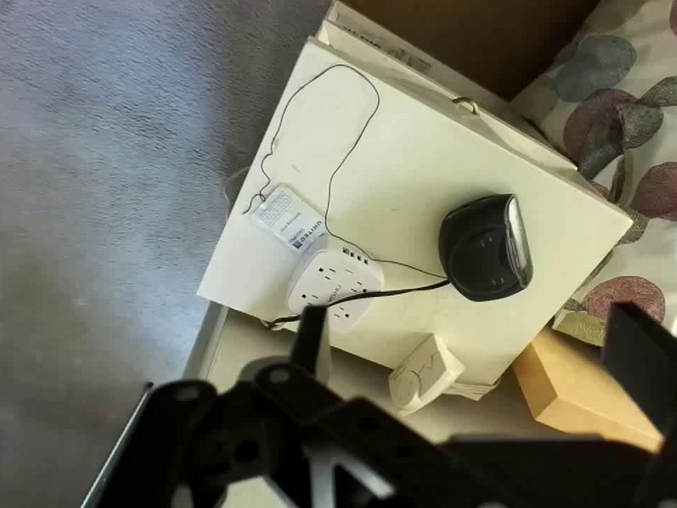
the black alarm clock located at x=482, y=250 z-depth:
0.606 m
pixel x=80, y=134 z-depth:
1.308 m
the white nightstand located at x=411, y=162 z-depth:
0.601 m
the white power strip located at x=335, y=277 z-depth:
0.639 m
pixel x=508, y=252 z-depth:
0.607 m
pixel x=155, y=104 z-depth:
1.268 m
